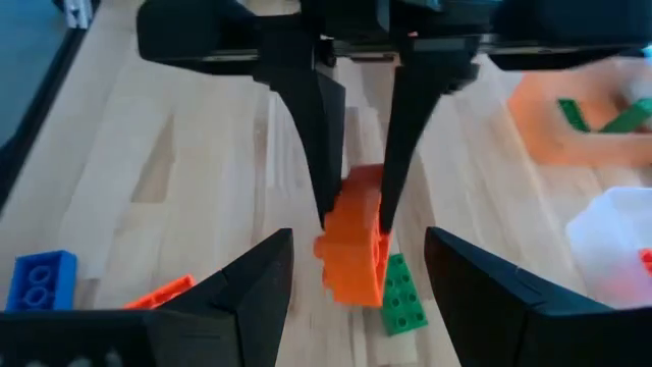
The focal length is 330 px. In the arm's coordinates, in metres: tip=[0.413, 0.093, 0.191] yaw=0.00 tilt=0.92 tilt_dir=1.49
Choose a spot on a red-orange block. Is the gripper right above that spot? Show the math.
Red-orange block: pixel (351, 248)
Where the gripper would land: (319, 330)
Offset right in the image ≈ 0.001 m
Offset up in the image ≈ 0.009 m
Image right, in the arm's axes = (cos(yaw), sin(yaw)) = (cos(0.00), sin(0.00)) = (1.000, 0.000)
Image up, in the arm's axes = (-sin(yaw), cos(yaw)) = (0.000, 1.000)
Move = offset right × image right + offset up × image up = 0.001 × (1.000, 0.000) + 0.009 × (0.000, 1.000) = (0.001, 0.009) m
New position = tip + move = (0.413, 0.093) + (0.001, 0.009) = (0.414, 0.102) m
Length of the move = √(0.001² + 0.009²) = 0.009 m
Lined up (within 0.02 m)? 0.009 < 0.02, so yes
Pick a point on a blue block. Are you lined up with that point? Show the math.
Blue block: pixel (42, 291)
Where the gripper would land: (319, 330)
Offset right in the image ≈ -0.212 m
Offset up in the image ≈ 0.019 m
Image right, in the arm's axes = (cos(yaw), sin(yaw)) = (cos(0.00), sin(0.00)) = (1.000, 0.000)
Image up, in the arm's axes = (-sin(yaw), cos(yaw)) = (0.000, 1.000)
Move = offset right × image right + offset up × image up = -0.212 × (1.000, 0.000) + 0.019 × (0.000, 1.000) = (-0.212, 0.019) m
New position = tip + move = (0.413, 0.093) + (-0.212, 0.019) = (0.201, 0.112) m
Length of the move = √((-0.212)² + 0.019²) = 0.213 m
Lined up (within 0.02 m)? 0.213 ≥ 0.02, so no
